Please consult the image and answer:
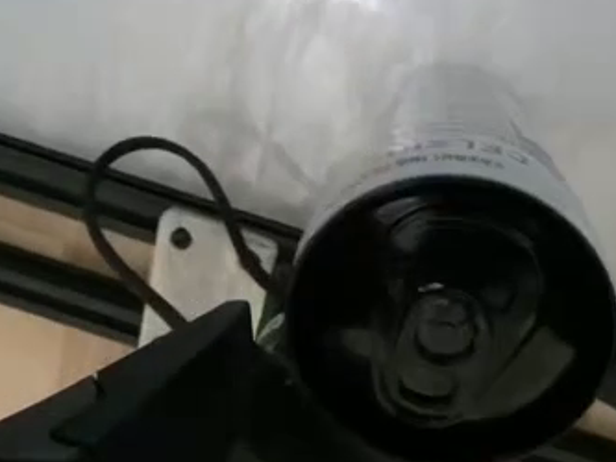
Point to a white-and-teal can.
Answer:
(450, 163)

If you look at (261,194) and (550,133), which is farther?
(261,194)

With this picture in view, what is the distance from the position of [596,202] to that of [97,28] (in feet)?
0.798

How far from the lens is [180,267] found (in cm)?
29.2

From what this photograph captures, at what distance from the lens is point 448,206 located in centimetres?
9.6

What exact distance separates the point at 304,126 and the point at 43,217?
0.136m

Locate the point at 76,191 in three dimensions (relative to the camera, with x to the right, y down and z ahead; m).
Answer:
(-0.108, -0.019, 0.297)

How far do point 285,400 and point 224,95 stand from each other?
0.143 meters

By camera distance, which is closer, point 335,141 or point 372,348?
point 372,348

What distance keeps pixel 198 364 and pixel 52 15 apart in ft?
0.819

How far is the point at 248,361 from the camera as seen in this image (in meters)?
0.109

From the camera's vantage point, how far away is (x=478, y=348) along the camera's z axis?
0.100 m

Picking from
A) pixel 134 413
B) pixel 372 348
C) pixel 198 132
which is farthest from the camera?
pixel 198 132

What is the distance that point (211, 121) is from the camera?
11.29 inches

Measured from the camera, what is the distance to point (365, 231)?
0.327ft

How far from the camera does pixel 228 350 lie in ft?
0.310

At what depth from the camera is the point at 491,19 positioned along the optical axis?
0.820 feet

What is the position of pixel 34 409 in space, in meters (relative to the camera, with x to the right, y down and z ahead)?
(-0.030, 0.020, 0.071)
